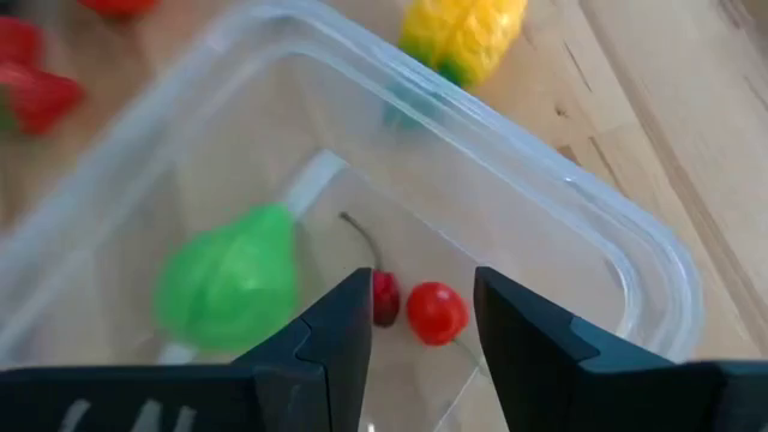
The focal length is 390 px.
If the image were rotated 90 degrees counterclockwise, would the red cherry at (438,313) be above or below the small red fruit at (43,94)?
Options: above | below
above
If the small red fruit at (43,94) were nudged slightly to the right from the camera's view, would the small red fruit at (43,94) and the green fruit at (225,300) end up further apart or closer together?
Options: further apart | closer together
closer together
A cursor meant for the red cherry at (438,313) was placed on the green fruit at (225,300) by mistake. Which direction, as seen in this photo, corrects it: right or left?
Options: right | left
right
